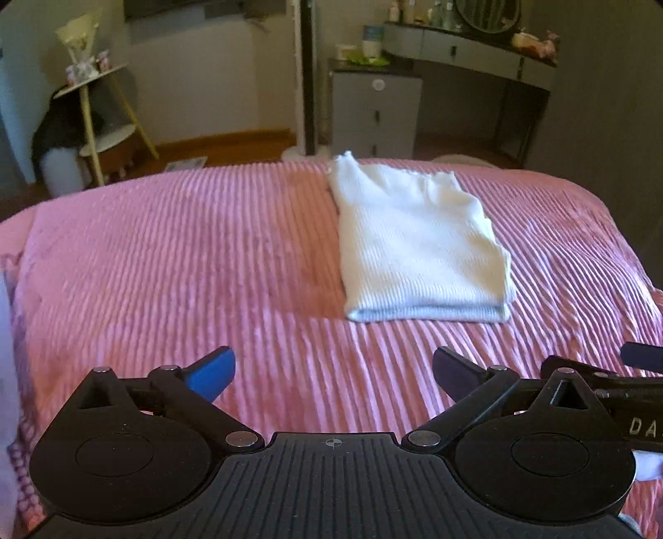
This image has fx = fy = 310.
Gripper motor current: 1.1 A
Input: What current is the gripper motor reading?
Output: The gripper motor current reads 1.1 A.
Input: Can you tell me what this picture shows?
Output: A black two-fingered gripper is held over a bed with a pink ribbed cover, where a folded white knitted item is lying.
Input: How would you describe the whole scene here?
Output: This is a bedroom seen from just behind a black gripper, with a bed under a pink ribbed cover filling the middle and a folded white knit item on top. Behind the bed are a dressing table with a mirror and a grey drawer unit. A small side table with yellowish legs stands off to the left.
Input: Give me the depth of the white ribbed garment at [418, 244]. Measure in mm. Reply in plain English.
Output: Roughly 347 mm.
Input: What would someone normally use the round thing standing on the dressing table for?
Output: It looks like a mirror, which people use to see themselves while getting ready.
